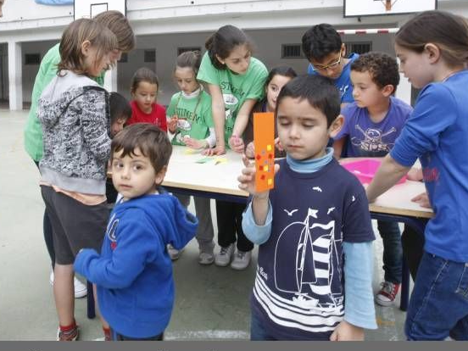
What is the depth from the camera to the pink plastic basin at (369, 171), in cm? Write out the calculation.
Edges: (340, 161), (405, 181)
Actual size parallel to the image plane ≈ 30.4 cm
Apparent size = √((405 - 340)² + (181 - 161)²) = 68 px
Focal length ≈ 410 px
Depth = focal length × actual size / apparent size = 410 × 30.4 / 68 = 183.3 cm
